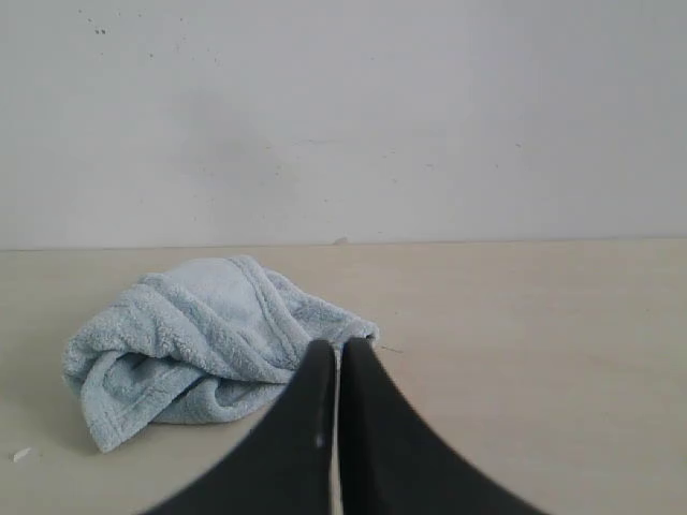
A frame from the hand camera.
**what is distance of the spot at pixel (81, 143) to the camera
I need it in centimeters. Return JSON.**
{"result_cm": 79.2}

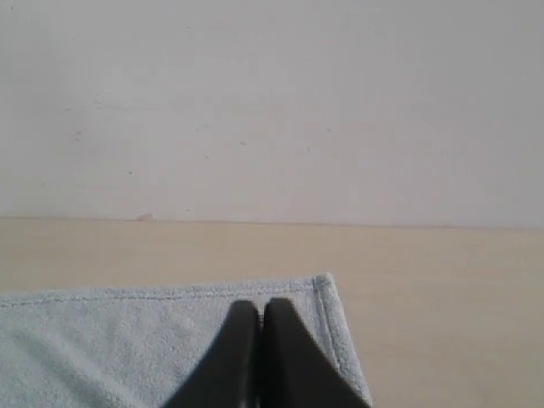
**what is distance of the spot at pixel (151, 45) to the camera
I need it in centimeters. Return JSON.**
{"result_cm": 63.5}

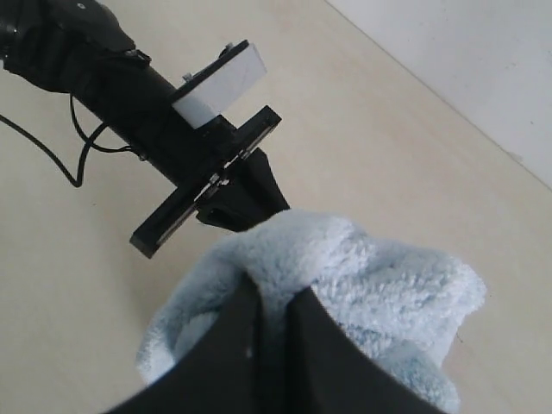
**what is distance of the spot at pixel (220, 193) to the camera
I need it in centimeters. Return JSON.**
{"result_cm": 30.4}

